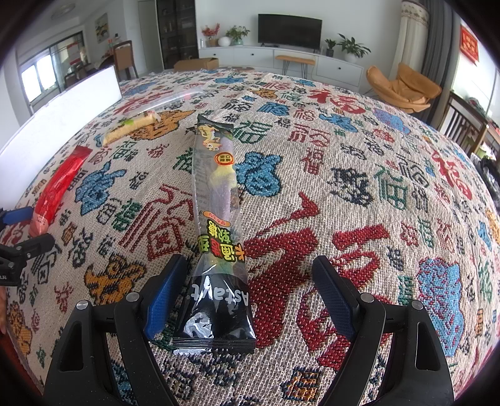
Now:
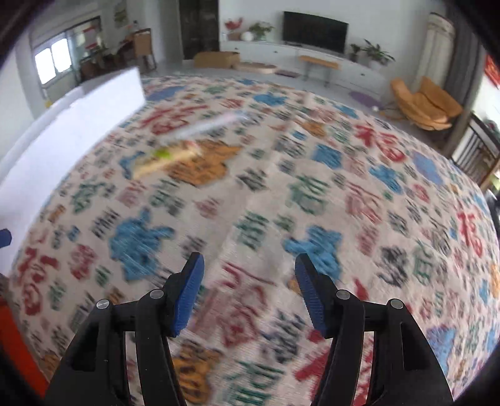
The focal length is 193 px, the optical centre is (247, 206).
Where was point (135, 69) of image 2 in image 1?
[111, 68]
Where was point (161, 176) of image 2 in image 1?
[124, 139]
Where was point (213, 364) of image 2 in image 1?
[135, 281]
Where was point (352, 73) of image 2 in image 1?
[329, 68]
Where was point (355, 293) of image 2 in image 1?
[302, 206]
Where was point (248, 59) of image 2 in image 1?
[227, 64]
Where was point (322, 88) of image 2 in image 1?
hidden
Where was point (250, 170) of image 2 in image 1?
hidden
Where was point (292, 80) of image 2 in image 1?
hidden
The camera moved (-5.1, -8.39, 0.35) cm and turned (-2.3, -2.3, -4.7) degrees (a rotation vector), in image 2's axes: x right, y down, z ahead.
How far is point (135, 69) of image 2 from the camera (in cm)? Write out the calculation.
In image 1: (111, 68)
Lens distortion: too large to triangulate
Estimated depth ≈ 29.0 cm
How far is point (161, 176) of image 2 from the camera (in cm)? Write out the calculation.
In image 1: (124, 139)
Lens distortion: too large to triangulate
Estimated depth ≈ 23.1 cm
